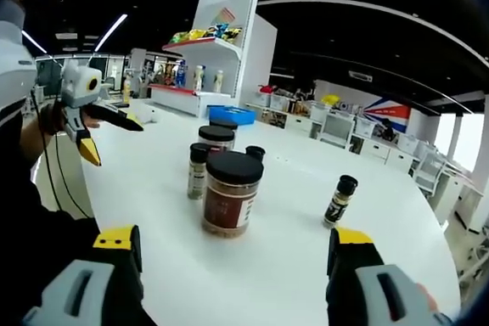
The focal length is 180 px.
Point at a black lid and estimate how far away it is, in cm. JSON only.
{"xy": [231, 167], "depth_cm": 24.1}
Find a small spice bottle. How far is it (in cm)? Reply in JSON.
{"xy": [346, 185], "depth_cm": 28.0}
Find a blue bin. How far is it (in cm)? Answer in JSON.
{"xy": [231, 113], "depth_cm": 101.7}
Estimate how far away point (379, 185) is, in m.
0.531
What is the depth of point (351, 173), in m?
0.613
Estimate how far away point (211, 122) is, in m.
0.507
